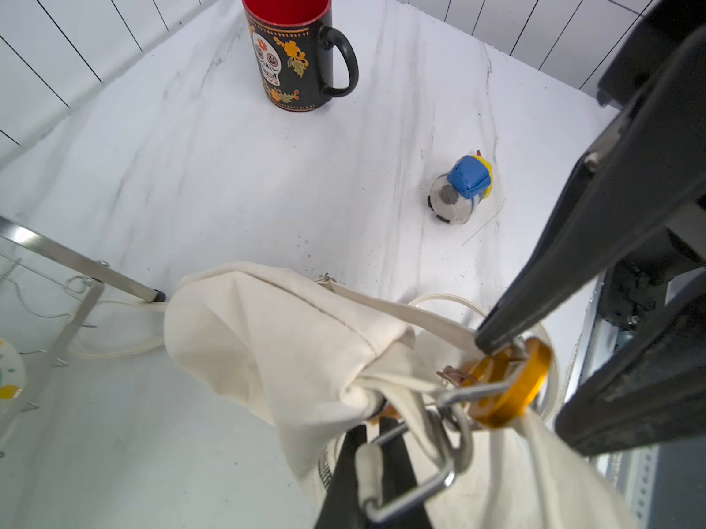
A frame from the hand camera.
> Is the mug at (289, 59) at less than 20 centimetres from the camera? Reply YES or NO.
NO
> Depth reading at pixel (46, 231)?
About 33.4 centimetres
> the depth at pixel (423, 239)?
About 37.0 centimetres
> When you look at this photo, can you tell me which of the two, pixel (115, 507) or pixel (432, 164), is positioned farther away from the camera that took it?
Pixel (432, 164)
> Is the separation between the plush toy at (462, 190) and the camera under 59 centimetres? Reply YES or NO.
YES
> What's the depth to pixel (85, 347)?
About 30.0 centimetres
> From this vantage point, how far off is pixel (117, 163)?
About 36.9 centimetres
